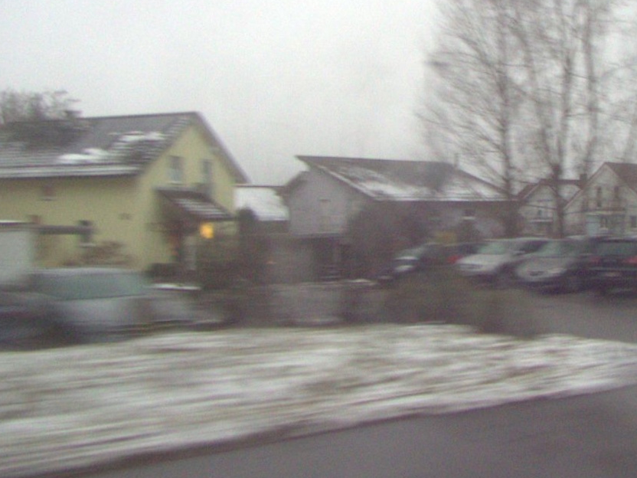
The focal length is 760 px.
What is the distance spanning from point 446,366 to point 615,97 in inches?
890

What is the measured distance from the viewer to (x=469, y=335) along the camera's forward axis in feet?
33.4

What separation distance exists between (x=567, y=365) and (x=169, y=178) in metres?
32.0

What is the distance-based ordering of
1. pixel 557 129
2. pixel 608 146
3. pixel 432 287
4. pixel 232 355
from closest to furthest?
pixel 232 355 → pixel 432 287 → pixel 557 129 → pixel 608 146

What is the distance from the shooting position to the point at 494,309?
11.0 m

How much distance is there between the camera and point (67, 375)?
6590mm

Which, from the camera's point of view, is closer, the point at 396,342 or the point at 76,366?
the point at 76,366

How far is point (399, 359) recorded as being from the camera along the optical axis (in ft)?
27.1

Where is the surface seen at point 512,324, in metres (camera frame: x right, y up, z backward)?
(2.88, -1.22, -10.99)

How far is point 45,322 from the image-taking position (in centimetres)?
1144

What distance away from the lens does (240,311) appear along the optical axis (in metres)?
13.4

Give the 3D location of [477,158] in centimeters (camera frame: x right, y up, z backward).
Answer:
(647, 316, -3033)

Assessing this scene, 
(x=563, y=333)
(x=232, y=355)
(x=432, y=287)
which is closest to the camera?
(x=232, y=355)

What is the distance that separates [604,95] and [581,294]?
1099 cm

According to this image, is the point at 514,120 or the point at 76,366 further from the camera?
the point at 514,120

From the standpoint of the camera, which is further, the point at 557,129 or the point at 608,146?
the point at 608,146

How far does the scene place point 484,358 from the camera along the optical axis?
8.80m

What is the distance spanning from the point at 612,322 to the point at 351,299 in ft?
16.6

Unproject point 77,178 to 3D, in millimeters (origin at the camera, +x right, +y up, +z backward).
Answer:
(-11124, 2702, -37773)

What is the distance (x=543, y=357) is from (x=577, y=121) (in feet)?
61.6

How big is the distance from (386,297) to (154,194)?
26.3 m

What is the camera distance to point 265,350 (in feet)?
26.1

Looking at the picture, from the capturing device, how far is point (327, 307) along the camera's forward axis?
1286 cm
